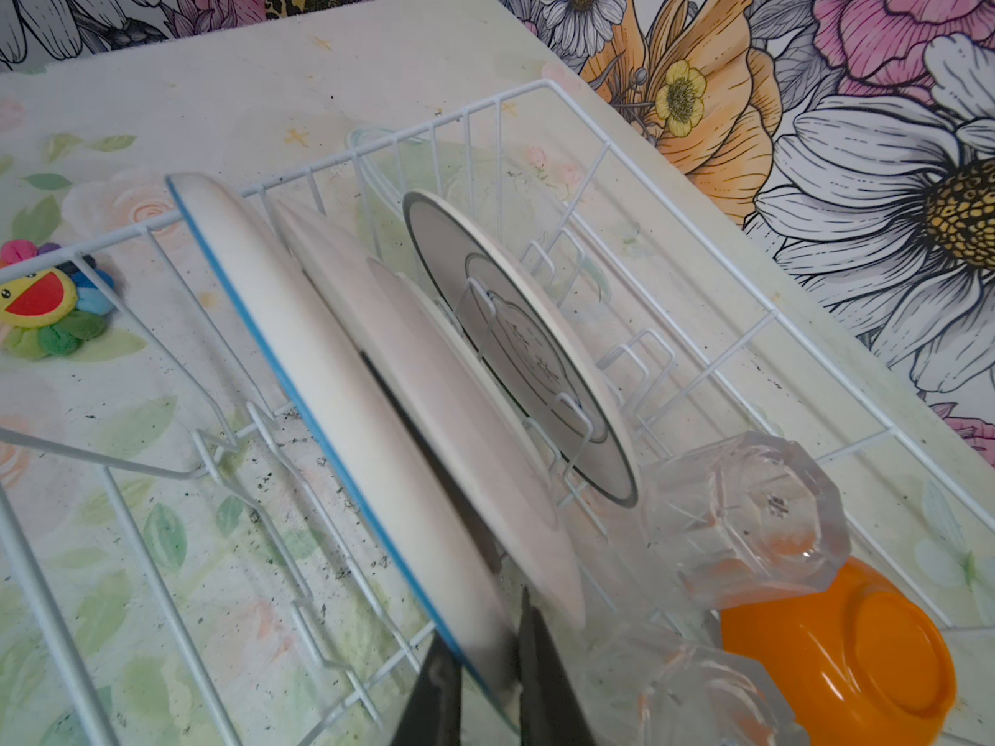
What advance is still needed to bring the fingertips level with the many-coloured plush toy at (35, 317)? Around 7.3 inches forward.
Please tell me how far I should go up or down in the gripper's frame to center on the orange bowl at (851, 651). The gripper should go 4.3 inches down.
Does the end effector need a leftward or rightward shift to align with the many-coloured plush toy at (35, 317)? Left, as far as I can tell.
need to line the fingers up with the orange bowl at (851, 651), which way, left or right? Right!
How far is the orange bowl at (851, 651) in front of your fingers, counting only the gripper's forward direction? It's 2.6 inches.
